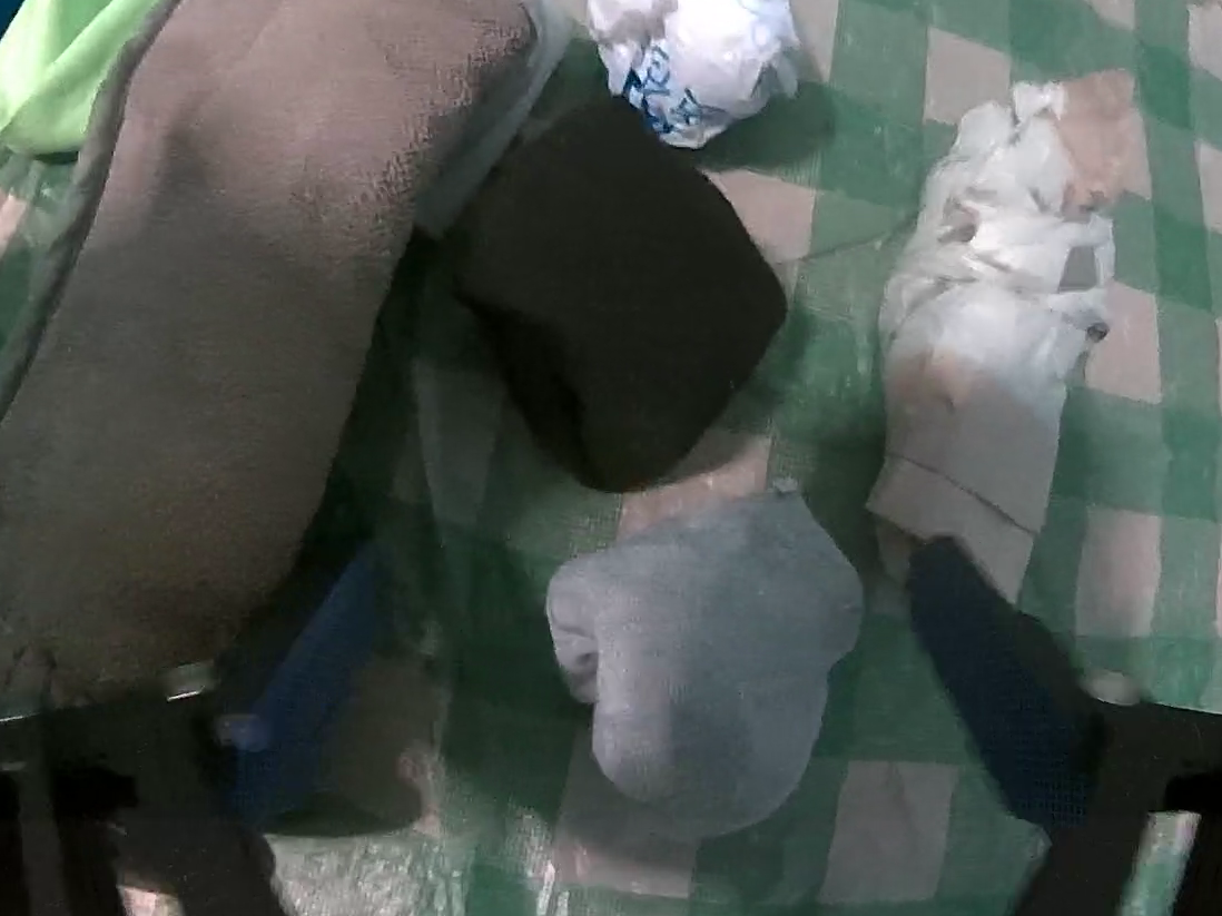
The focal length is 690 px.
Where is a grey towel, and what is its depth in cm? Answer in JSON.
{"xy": [232, 303], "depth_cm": 9.2}
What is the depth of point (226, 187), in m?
0.10
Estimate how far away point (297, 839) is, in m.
0.10
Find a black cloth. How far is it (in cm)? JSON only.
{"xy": [616, 303], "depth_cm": 11.8}
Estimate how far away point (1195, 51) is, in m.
0.18
